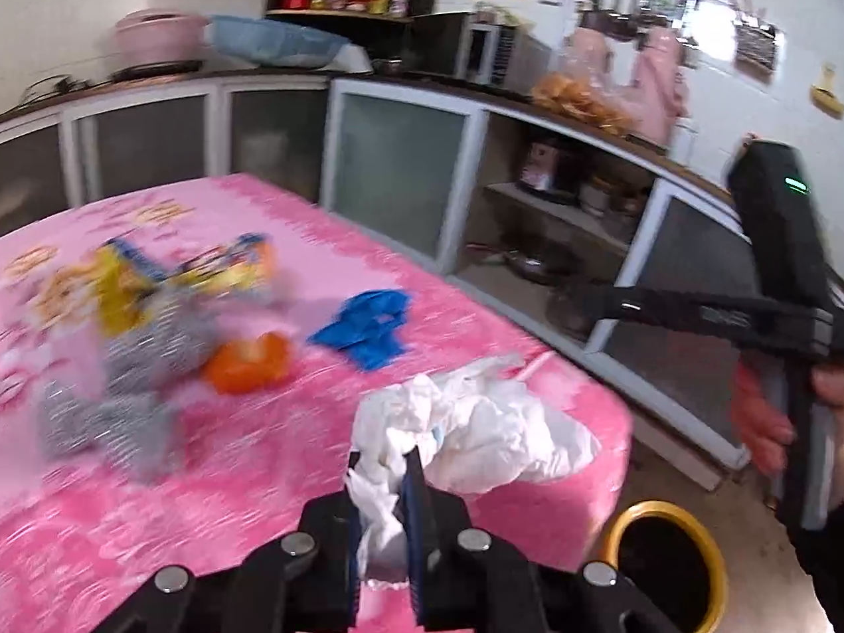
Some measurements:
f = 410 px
> If you sort the orange wrapper and the crumpled white tissue wad by x ascending, which is at index 0, the orange wrapper or the crumpled white tissue wad?
the orange wrapper
> With fake shallow focus locked on the nearest part of the scene, which of the blue glove or the crumpled white tissue wad would look crisper?
the crumpled white tissue wad
> After a horizontal mirror of the image, is the crumpled white tissue wad found to the right or left of the orange wrapper?
left
> If a waterline drawn on the image rose steadily from its bottom edge, which of the crumpled white tissue wad or the blue glove would it reach first?
the crumpled white tissue wad
